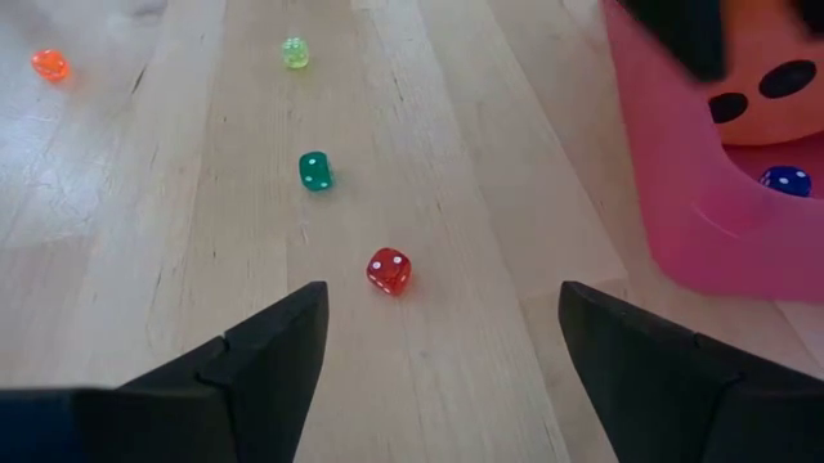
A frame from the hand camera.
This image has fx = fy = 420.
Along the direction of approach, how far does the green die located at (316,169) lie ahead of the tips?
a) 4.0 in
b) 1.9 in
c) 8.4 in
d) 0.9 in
a)

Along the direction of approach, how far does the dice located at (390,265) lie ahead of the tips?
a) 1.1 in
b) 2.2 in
b)

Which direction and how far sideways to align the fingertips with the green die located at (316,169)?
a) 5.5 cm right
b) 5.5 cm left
b)

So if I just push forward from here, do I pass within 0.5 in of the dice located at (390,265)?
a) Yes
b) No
b)

